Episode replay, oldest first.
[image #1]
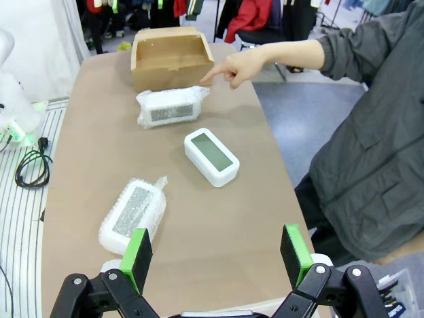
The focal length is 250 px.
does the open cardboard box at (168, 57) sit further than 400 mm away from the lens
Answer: yes
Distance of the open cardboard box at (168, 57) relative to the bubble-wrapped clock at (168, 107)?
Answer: 335 mm
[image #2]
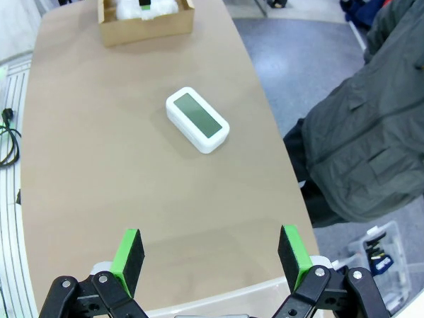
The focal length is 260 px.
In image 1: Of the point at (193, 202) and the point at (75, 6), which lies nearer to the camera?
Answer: the point at (193, 202)
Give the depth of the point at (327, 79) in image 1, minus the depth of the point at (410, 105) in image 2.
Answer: 2024 mm
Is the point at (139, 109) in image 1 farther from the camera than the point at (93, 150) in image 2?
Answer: yes
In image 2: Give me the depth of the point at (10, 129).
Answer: 597 mm
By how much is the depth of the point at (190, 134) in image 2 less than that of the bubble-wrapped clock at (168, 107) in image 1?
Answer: 88 mm
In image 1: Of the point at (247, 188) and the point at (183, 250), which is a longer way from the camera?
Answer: the point at (247, 188)
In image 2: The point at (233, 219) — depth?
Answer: 493 mm
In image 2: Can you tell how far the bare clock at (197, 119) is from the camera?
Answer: 507 mm
